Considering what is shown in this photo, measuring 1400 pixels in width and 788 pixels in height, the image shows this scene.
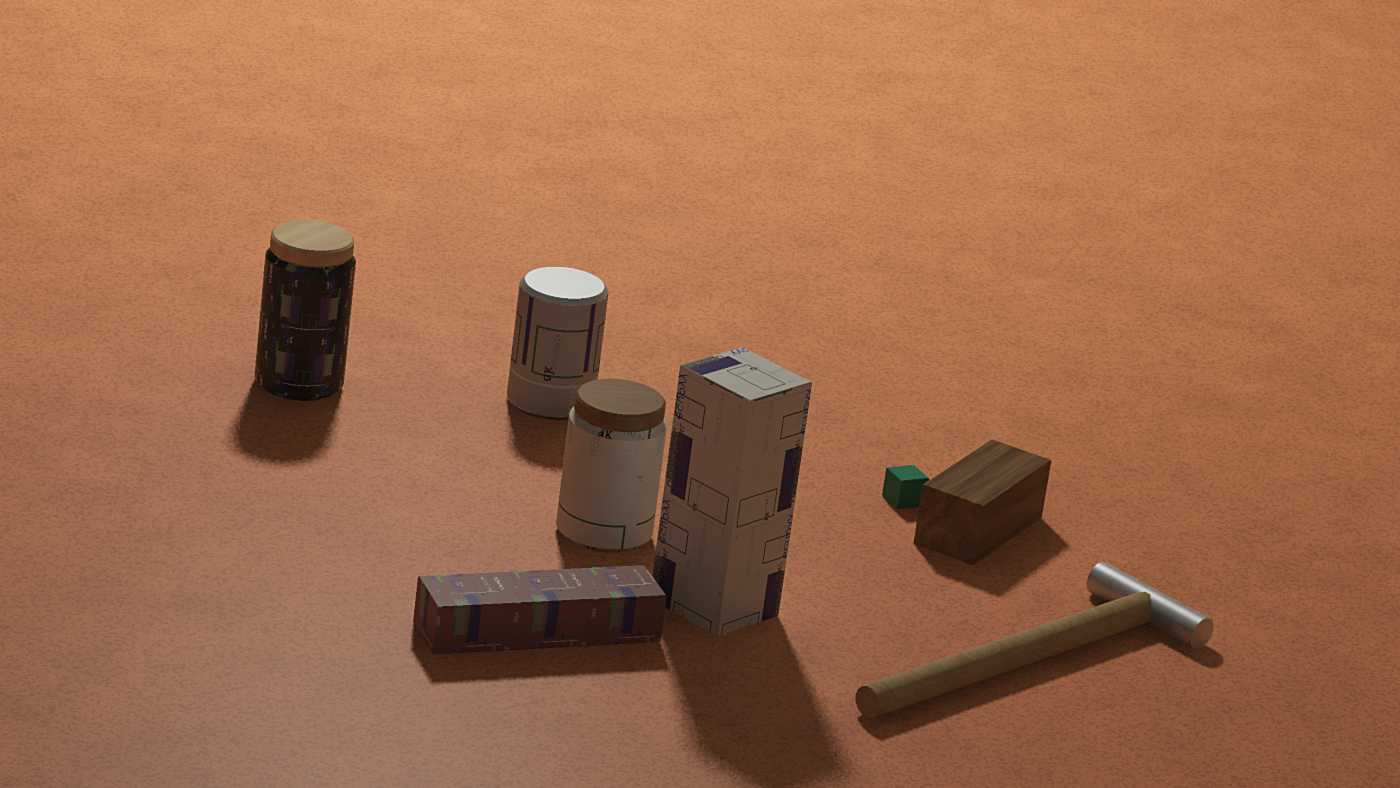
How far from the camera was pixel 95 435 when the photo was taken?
361.9cm

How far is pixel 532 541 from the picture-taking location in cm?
354.1

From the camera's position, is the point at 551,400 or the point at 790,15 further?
the point at 790,15

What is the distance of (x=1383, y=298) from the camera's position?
423.9 centimetres

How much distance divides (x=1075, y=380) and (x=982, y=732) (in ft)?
2.269

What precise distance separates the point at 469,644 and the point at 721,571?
0.202 meters

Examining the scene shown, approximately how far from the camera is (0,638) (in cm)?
328.5

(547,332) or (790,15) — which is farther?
(790,15)

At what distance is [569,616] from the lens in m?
3.371

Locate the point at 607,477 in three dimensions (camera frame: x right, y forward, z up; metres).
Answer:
(-0.072, 3.506, -0.065)

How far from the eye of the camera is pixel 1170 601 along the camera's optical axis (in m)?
3.522

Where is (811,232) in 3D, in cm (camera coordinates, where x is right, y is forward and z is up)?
(10.4, 421.3, 15.0)

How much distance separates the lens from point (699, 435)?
339.5 centimetres

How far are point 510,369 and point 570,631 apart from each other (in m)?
0.440

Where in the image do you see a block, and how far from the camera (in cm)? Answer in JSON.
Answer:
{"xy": [982, 501], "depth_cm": 358.5}

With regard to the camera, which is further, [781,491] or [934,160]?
[934,160]

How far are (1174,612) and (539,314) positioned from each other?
0.590 metres

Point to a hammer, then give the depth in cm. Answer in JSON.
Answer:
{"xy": [1043, 641], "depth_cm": 344.3}

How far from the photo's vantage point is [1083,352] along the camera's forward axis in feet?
13.218
